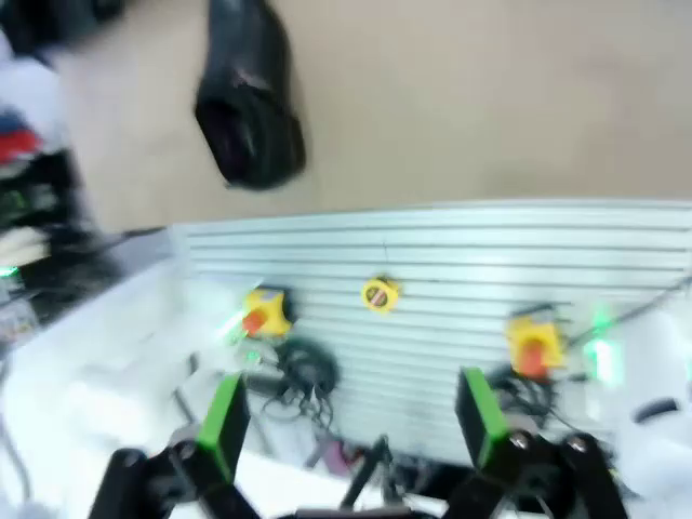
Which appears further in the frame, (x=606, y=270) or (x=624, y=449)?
(x=606, y=270)

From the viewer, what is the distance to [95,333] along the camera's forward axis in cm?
144.0

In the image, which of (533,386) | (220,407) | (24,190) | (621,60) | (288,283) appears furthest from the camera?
(24,190)

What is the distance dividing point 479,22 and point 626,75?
0.149 metres

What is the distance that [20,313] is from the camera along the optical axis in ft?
7.073

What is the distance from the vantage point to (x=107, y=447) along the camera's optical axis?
0.545 metres

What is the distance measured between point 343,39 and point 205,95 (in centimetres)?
15.6

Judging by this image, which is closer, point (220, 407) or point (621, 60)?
point (220, 407)

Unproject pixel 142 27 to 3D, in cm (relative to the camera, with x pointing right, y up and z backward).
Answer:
(-31.4, 37.0, -46.8)

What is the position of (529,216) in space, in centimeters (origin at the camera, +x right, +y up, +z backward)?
(25.2, 7.0, -49.7)

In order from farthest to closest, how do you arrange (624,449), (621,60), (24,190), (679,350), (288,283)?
(24,190)
(288,283)
(679,350)
(624,449)
(621,60)

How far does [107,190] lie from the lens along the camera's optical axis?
2.206 feet

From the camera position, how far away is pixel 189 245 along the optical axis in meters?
0.844

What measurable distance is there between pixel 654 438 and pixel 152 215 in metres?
0.799

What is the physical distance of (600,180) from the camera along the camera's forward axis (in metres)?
0.320

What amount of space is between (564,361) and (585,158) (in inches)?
13.88

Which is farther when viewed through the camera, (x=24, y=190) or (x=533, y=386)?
(x=24, y=190)

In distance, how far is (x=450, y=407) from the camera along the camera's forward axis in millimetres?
703

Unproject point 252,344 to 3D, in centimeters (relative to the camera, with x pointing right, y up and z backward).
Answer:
(-19.7, -16.3, -80.9)

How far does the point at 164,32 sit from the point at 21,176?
1.244 meters

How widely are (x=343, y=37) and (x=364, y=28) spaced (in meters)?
0.026

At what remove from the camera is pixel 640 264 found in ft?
1.442

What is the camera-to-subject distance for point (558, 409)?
57.5 cm
